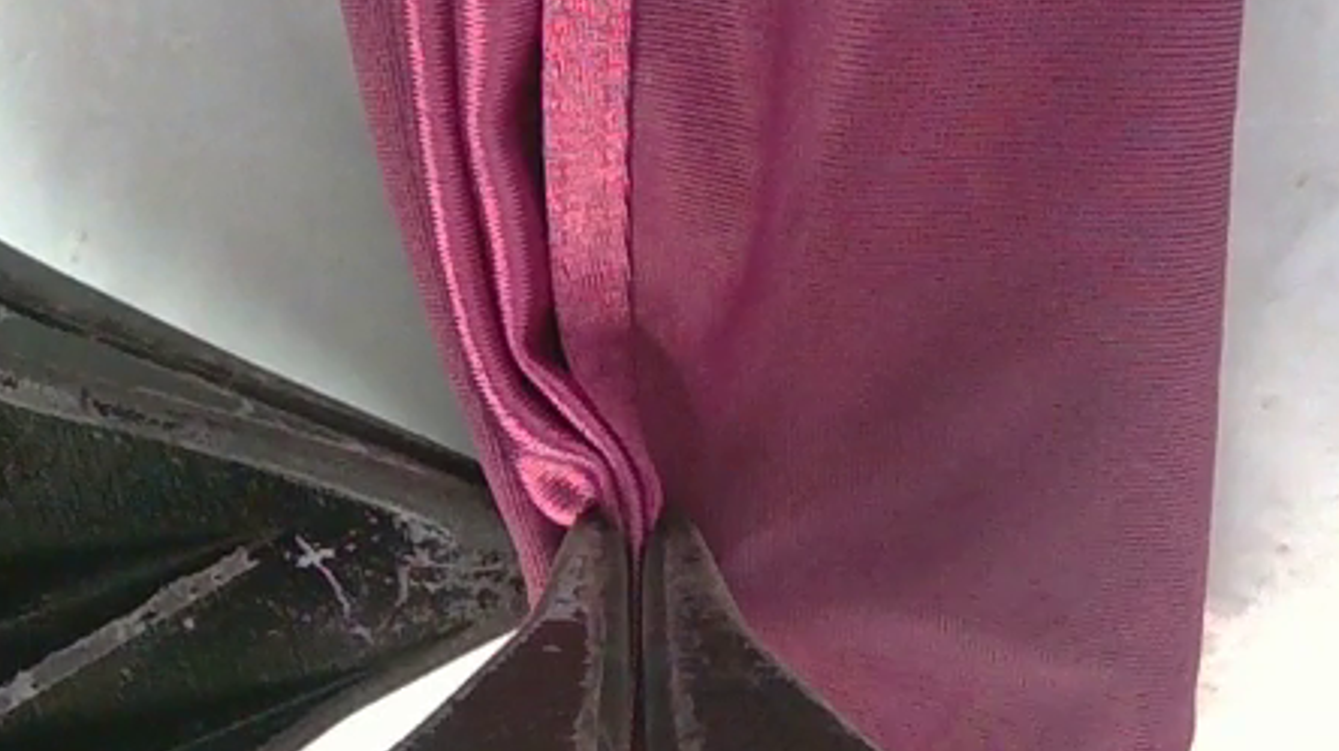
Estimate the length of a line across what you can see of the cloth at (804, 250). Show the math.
Actual size: about 8.0 cm
Edges: (408, 250), (1222, 250)
Size in pixels = 1222 - 408 = 814 px
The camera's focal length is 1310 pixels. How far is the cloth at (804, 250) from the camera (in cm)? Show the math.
Depth = focal length * actual size / size in pixels = 1310 * 8.0 / 814 = 12.9 cm
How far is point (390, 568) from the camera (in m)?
0.142
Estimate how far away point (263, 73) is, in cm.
15.3
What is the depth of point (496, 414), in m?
0.139
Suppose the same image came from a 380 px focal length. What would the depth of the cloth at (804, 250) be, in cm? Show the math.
Depth = focal length * actual size / size in pixels = 380 * 8.0 / 814 = 3.7 cm
